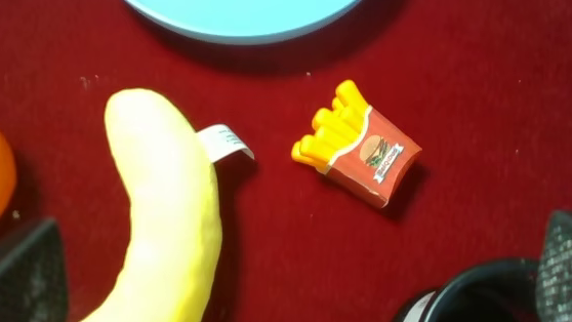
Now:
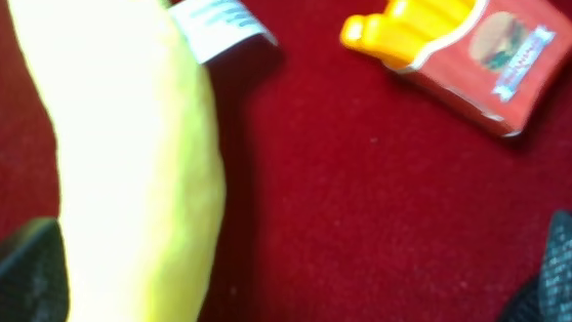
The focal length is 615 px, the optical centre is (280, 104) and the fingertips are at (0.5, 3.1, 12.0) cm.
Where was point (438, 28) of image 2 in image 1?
[342, 143]
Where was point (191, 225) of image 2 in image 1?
[204, 246]
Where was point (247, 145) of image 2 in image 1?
[235, 219]
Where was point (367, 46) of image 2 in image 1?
[304, 155]
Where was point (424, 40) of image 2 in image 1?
[335, 149]
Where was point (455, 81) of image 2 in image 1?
[353, 172]
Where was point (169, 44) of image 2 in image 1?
[195, 150]
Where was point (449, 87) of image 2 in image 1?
[349, 176]
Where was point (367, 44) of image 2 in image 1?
[304, 152]
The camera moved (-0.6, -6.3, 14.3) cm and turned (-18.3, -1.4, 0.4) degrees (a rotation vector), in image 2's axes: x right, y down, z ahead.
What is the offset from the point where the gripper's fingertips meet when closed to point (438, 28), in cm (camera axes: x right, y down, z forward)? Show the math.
Match in image 1: (342, 143)
Lens distortion: small
Corrected for the turn = (342, 143) rotated by (18.3, 1.4, -0.4) degrees = (359, -58)
Shift in y = -58 - 28 = -86 px
Pixels from centre = -58 - 104 = -162 px
Depth = (focal length · move down - pixels from centre · move ahead) / shift = (615 · (-6.3) - (-162) · 14.3) / (-86) = (-3874.5 - (-2316.6)) / (-86) = -1557.9 / (-86) = 18.1 cm
Right of the camera = (x - centre x) · depth / focal length = (438 - 280) · 18.1 / 615 = 4.7 cm
Down from the camera = (y - centre y) · depth / focal length = (28 - 104) · 18.1 / 615 = -2.2 cm
From the fingertips = (right, down, depth) - fingertips = (4.7, -2.2, 18.1) - (0.5, 3.1, 12.0) = (4.2, -5.3, 6.1) cm
Between the fingers? no
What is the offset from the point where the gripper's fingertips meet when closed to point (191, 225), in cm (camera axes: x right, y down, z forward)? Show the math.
Match in image 1: (204, 246)
Lens distortion: small
Corrected for the turn = (204, 246) rotated by (18.3, 1.4, -0.4) degrees = (221, 47)
Shift in y = 47 - 225 = -178 px
Pixels from centre = 47 - 104 = -57 px
Depth = (focal length · move down - pixels from centre · move ahead) / shift = (615 · (-6.3) - (-57) · 14.3) / (-178) = (-3874.5 - (-815.1)) / (-178) = -3059.4 / (-178) = 17.2 cm
Right of the camera = (x - centre x) · depth / focal length = (191 - 280) · 17.2 / 615 = -2.5 cm
Down from the camera = (y - centre y) · depth / focal length = (225 - 104) · 17.2 / 615 = 3.4 cm
From the fingertips = (right, down, depth) - fingertips = (-2.5, 3.4, 17.2) - (0.5, 3.1, 12.0) = (-3.0, 0.3, 5.2) cm
Between the fingers? no
